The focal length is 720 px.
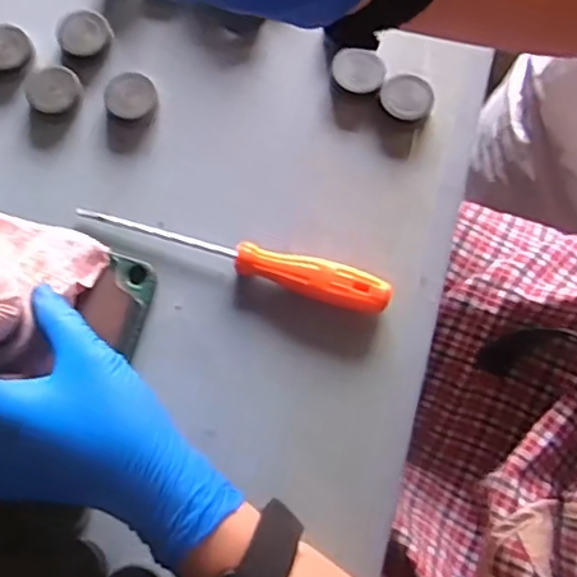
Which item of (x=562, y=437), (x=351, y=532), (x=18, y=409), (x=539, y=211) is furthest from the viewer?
(x=539, y=211)

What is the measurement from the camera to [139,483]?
0.315 metres

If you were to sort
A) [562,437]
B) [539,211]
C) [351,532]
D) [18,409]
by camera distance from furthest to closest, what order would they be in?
[539,211]
[562,437]
[351,532]
[18,409]

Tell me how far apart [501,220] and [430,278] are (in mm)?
110

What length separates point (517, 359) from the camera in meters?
0.479

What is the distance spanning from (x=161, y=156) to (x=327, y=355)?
0.532 ft

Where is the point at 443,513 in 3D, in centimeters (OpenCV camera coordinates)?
(10.2, 14.9, 49.1)

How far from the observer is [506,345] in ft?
1.557

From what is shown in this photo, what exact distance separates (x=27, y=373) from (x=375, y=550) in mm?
208

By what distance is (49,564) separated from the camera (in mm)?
364

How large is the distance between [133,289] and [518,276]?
0.248 metres

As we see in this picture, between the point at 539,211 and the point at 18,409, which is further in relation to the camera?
the point at 539,211

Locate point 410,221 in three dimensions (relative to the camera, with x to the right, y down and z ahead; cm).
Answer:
(7.4, -4.2, 44.5)

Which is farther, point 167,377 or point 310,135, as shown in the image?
point 310,135

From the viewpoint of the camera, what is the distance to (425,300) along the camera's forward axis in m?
0.435

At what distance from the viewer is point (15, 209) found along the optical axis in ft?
1.419

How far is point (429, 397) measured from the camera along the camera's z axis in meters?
0.498

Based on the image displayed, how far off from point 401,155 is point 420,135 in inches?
0.75

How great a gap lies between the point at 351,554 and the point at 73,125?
304 mm

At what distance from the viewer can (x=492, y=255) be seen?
1.606 ft

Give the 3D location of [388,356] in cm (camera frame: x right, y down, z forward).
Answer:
(5.7, 3.9, 41.7)

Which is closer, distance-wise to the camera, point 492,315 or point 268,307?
point 268,307

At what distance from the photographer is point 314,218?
451mm
